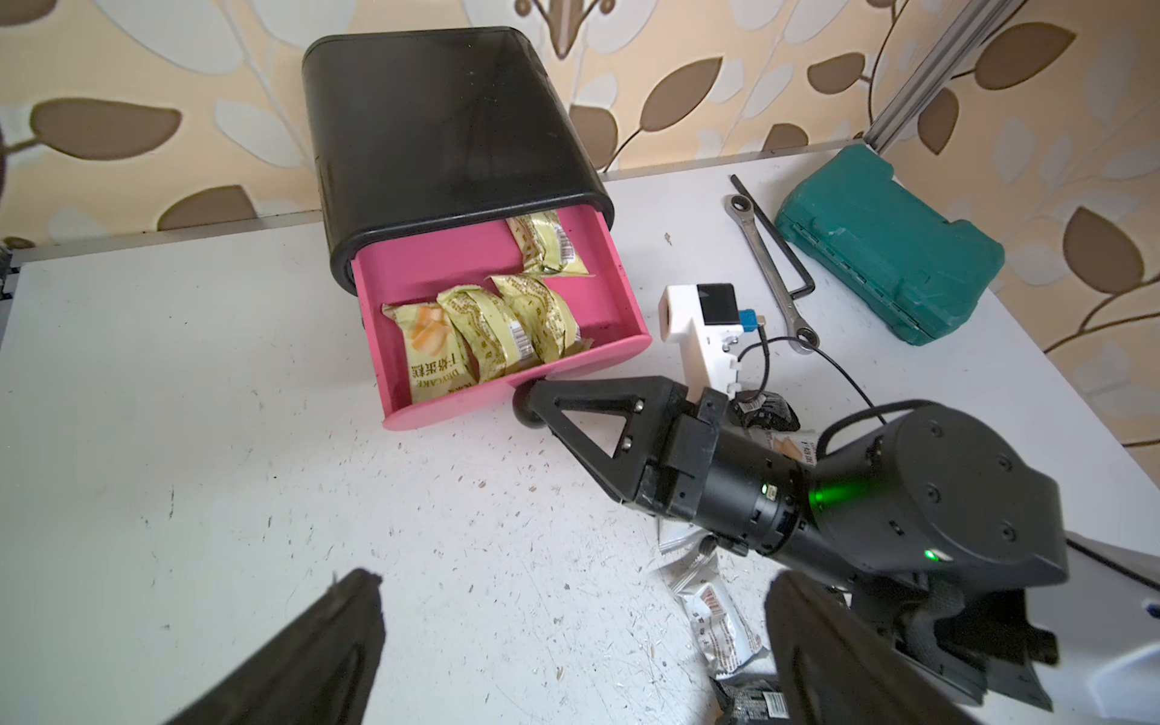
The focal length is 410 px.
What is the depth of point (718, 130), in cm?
58.9
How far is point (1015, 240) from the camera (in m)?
0.58
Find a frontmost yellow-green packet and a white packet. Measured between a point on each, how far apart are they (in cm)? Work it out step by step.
Frontmost yellow-green packet: pixel (481, 315), depth ≈ 27.1 cm
White packet: pixel (727, 640), depth ≈ 33.6 cm
Gap across the image ≈ 31.0 cm
Depth gap = 33.6 - 27.1 = 6.5 cm
Total distance = √(gap across the image² + depth gap²) = √(31.0² + 6.5²) = 31.7 cm
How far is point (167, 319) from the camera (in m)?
0.39
